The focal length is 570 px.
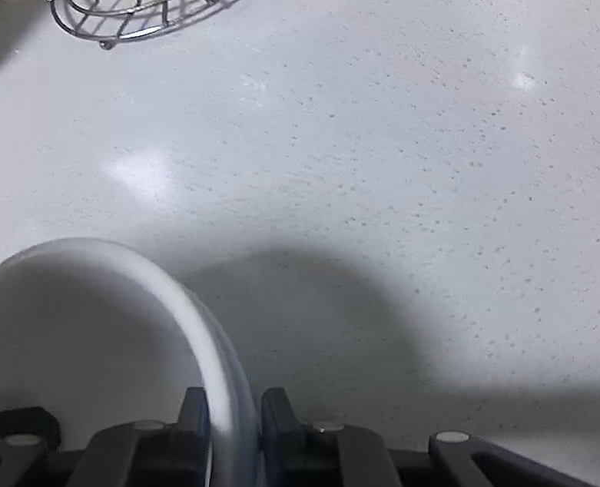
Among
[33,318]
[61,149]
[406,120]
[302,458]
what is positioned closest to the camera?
[302,458]

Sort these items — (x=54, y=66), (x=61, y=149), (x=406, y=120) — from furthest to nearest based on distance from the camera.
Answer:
(x=54, y=66) → (x=61, y=149) → (x=406, y=120)

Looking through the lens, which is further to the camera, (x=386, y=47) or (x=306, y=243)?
(x=386, y=47)

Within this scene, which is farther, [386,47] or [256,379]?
[386,47]

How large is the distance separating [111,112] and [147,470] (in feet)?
0.685

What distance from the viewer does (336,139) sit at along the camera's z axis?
21.6 centimetres

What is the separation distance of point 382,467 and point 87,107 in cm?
24.2

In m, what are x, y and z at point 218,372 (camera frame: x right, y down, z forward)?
(-0.017, 0.027, 0.115)

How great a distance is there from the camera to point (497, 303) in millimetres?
176

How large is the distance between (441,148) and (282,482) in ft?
0.467

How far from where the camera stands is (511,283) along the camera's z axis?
0.177 meters

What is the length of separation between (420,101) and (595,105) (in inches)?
2.72

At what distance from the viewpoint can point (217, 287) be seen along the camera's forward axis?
20.7 cm

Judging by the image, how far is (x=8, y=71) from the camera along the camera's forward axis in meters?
0.304

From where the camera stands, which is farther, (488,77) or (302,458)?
(488,77)

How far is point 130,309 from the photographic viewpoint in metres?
0.159

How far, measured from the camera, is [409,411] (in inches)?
6.74

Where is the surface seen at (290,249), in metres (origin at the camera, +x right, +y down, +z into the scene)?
(-0.004, 0.002, 0.204)

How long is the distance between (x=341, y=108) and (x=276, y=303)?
81mm

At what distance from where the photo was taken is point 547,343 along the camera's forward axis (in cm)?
16.6

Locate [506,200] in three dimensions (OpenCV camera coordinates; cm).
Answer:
(7.2, -1.5, 18.8)

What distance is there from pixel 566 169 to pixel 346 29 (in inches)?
4.38

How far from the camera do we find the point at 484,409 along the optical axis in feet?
0.540
